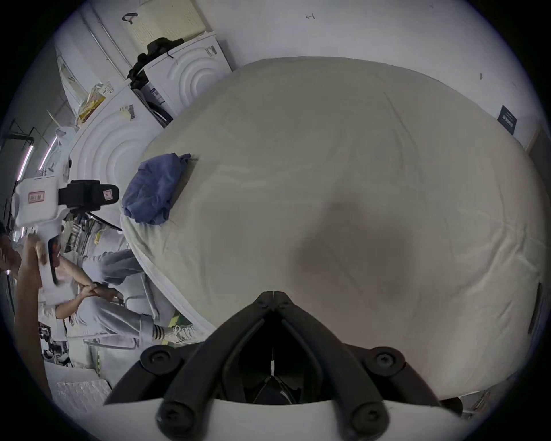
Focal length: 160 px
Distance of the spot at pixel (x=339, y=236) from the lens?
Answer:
19.0 cm.
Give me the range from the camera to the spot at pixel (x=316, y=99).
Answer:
31.4 cm.
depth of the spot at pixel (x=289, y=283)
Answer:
18.6 cm.
